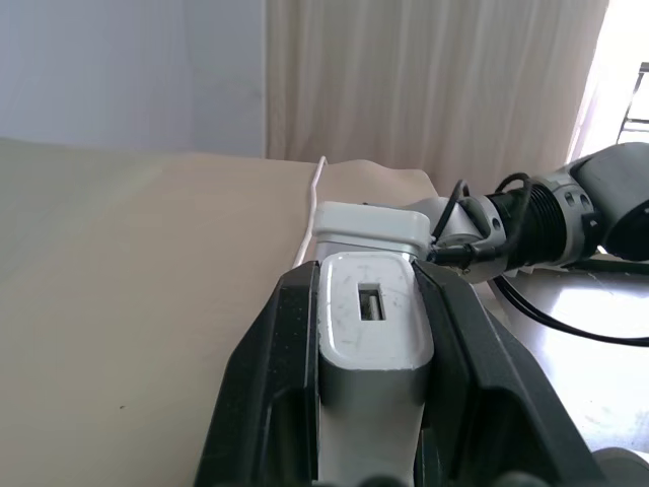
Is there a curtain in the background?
Yes, a pale curtain hangs in the background.
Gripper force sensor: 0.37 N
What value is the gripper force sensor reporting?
The gripper force sensor reports 0.37 N.
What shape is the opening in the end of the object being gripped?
A small rectangle
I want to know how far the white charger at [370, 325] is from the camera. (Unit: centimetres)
7.7
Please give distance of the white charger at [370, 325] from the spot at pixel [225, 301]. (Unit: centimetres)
25.4
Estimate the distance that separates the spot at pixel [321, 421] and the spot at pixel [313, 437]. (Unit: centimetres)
1.4
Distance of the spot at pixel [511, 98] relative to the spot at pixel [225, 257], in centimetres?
116.9
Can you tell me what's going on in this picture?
Black gripper fingers hold a white block with a port in its end above a beige surface, with a robot arm and cables on the right and a wall behind.
